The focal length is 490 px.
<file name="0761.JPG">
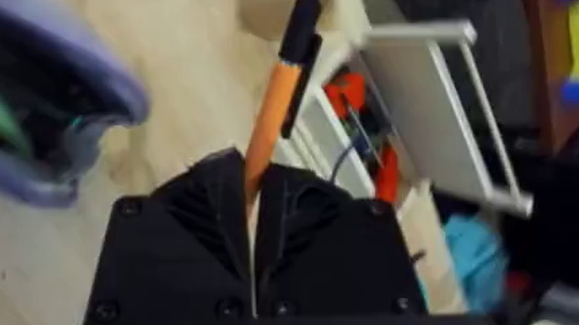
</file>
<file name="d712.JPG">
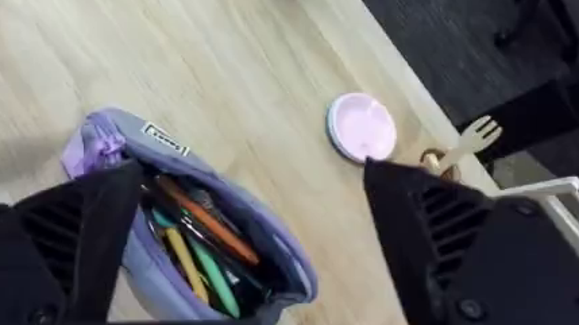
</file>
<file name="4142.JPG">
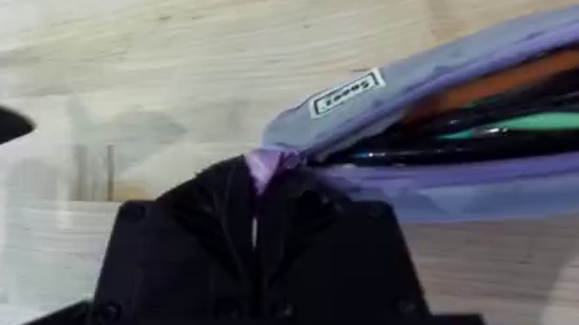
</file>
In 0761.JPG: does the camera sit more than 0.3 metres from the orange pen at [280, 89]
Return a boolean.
false

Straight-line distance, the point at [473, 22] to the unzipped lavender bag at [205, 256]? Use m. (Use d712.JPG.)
Just about 2.059 metres.

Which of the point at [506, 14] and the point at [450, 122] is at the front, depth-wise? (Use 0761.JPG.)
That's the point at [450, 122].

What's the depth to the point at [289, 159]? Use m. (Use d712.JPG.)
Maybe 0.494 metres.

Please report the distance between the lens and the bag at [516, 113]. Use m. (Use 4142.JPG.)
Roughly 0.233 metres from the viewpoint.

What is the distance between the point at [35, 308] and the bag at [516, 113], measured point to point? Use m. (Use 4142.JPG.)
About 0.385 metres apart.

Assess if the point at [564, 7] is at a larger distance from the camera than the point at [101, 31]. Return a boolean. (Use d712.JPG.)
true

